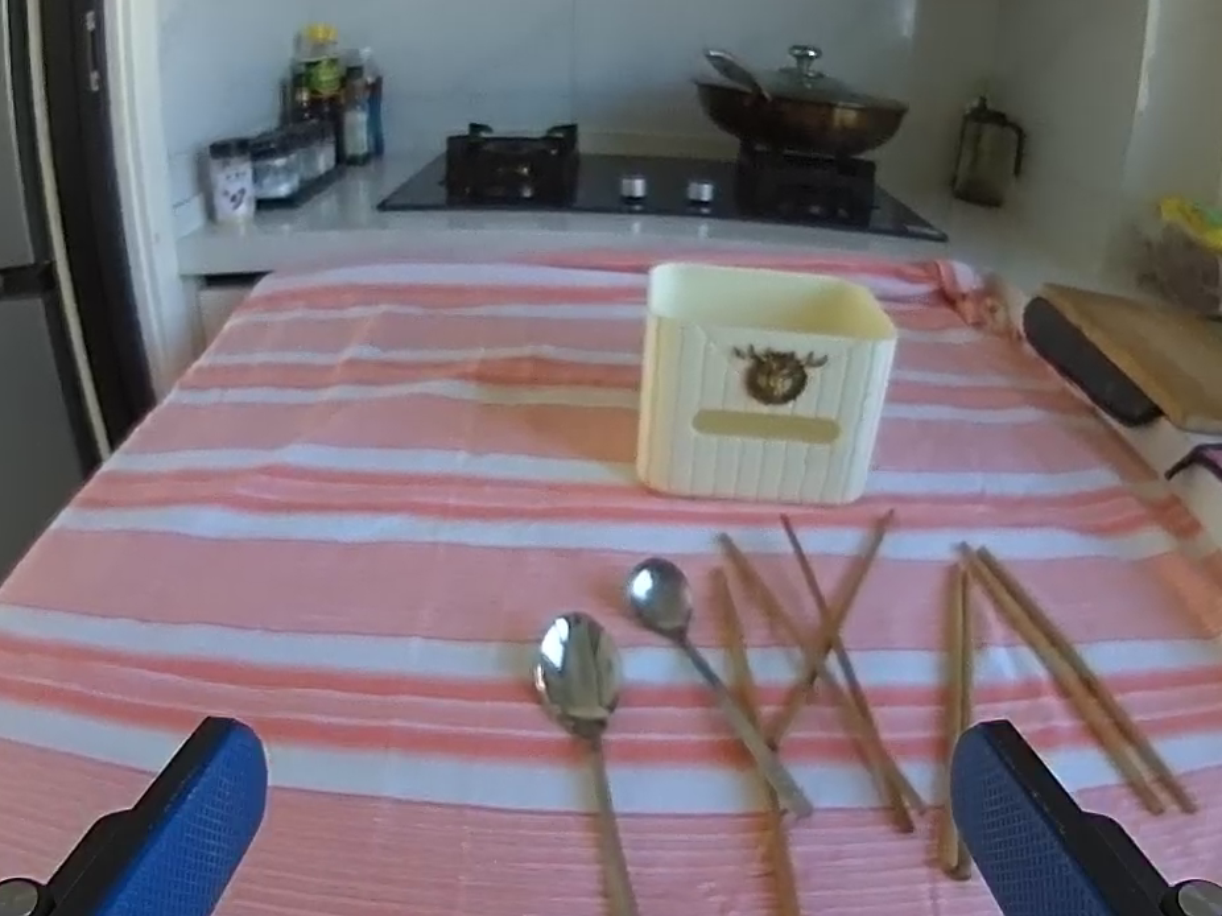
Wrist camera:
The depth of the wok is 97.0 centimetres.
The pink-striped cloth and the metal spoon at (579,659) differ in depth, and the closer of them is the metal spoon.
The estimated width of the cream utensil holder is 15.7 centimetres.
